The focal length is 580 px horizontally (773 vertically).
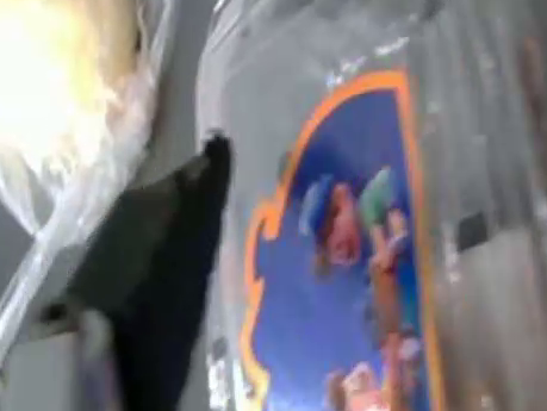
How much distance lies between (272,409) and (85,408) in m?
0.063

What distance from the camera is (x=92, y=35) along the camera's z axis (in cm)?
23.6

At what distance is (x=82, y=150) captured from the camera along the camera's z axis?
0.779ft

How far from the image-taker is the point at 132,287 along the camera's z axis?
3.52 inches

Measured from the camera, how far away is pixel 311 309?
0.123 m

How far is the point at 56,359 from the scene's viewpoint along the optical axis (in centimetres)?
7.7

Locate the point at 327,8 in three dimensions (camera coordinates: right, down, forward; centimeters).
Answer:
(1.4, -3.8, 14.5)

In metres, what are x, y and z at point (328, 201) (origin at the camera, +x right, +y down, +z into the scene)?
(0.012, -0.001, 0.124)

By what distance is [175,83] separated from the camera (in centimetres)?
23.7

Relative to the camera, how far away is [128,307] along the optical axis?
86mm

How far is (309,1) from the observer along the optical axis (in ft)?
0.500

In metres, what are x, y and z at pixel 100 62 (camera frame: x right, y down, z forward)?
(-0.066, -0.042, 0.234)

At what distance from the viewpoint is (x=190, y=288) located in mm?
107
